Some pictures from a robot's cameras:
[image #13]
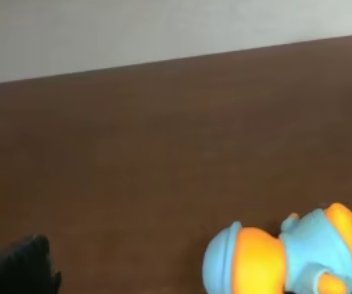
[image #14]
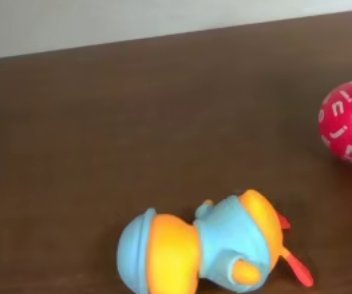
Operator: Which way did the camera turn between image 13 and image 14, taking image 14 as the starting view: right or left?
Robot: left
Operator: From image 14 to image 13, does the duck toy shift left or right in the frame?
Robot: right
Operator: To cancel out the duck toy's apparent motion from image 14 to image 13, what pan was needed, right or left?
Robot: right
